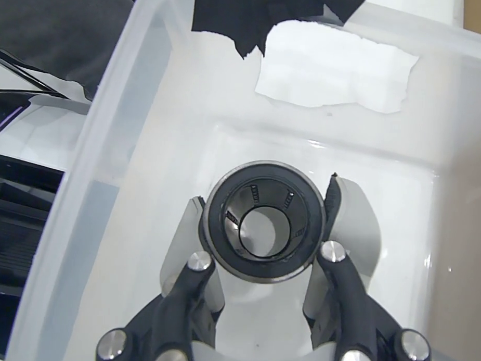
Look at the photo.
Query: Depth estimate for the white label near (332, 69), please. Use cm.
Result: About 11.7 cm.
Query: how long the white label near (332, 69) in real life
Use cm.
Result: About 7.1 cm.
